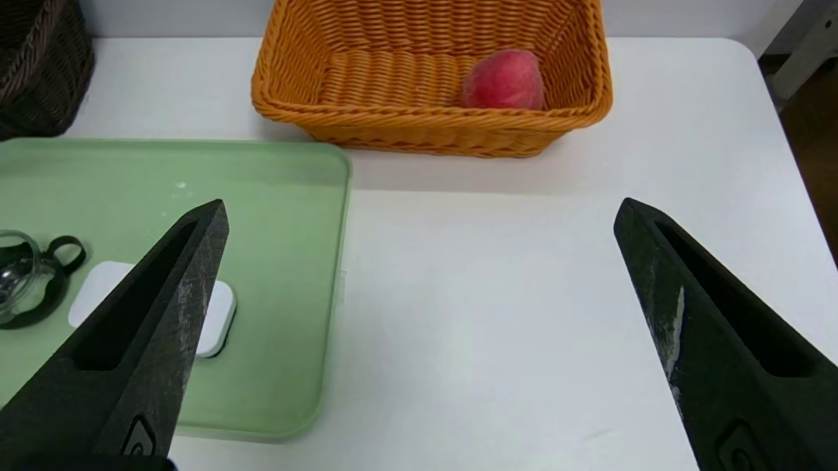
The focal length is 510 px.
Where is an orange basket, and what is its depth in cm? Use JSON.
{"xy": [380, 35], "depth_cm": 54.1}
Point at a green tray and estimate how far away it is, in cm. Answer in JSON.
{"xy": [105, 192], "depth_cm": 49.2}
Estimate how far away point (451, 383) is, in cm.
38.2
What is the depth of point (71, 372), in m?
0.07
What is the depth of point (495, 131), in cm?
41.9
